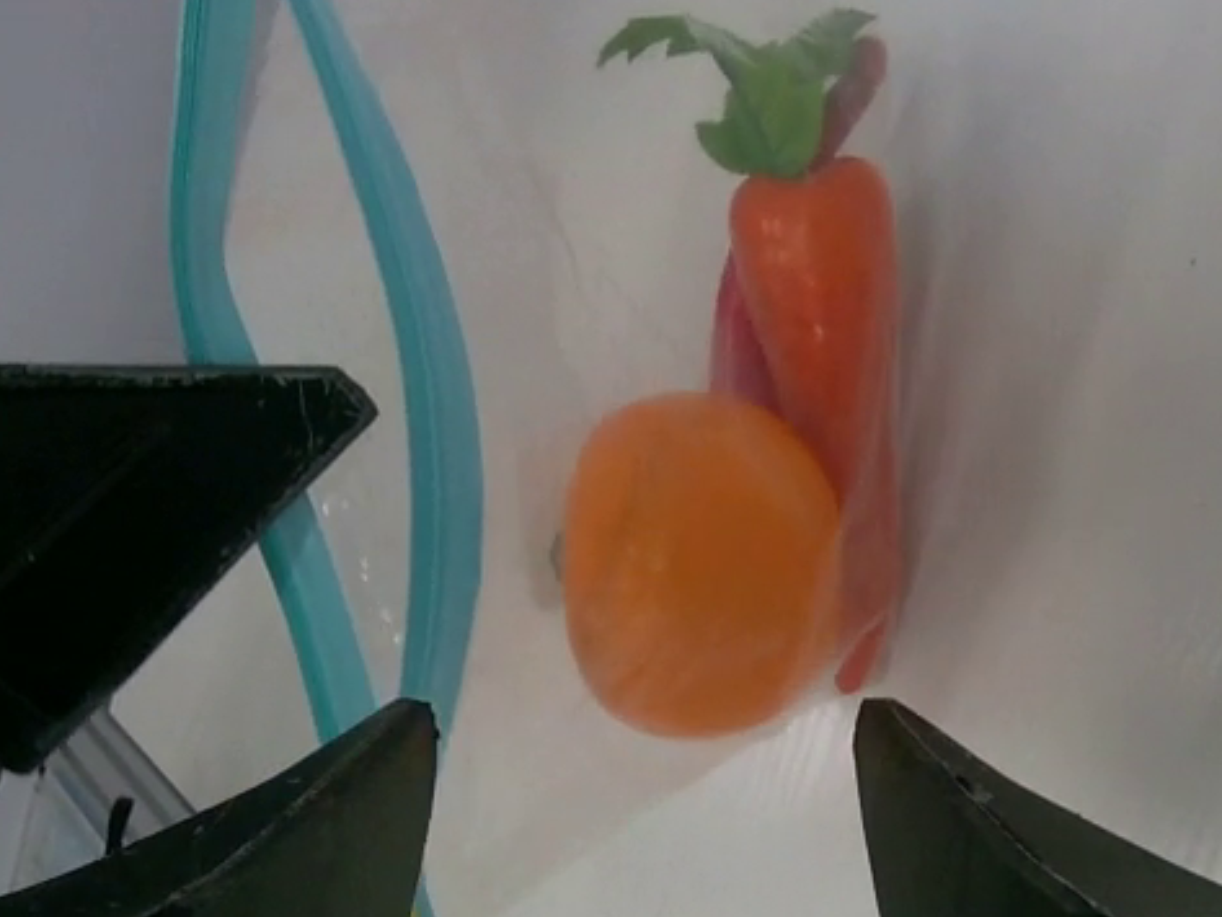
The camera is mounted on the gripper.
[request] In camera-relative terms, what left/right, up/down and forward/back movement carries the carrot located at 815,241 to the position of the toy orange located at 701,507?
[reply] 28 mm left / 66 mm down / 19 mm back
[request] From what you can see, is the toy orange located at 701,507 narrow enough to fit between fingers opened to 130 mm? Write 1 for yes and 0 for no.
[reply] 1
